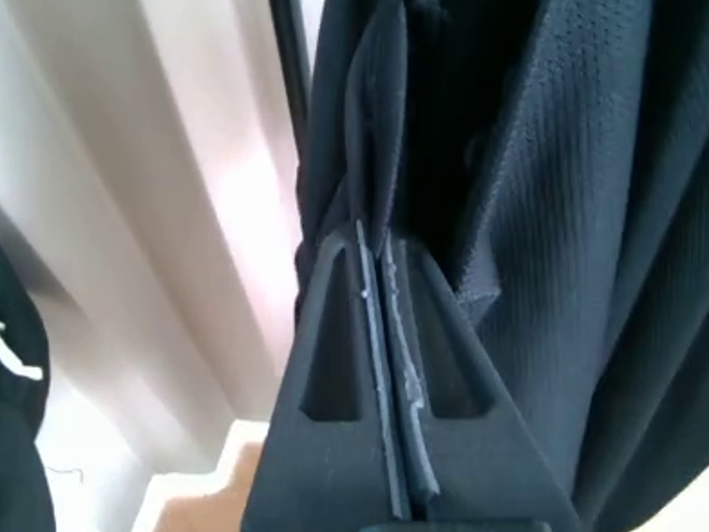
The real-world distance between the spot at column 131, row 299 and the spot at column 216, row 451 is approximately 49.9 cm.
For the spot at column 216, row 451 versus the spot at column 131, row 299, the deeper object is the spot at column 216, row 451.
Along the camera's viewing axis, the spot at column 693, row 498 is 109.5 cm out.
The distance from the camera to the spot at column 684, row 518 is 106.9 cm.
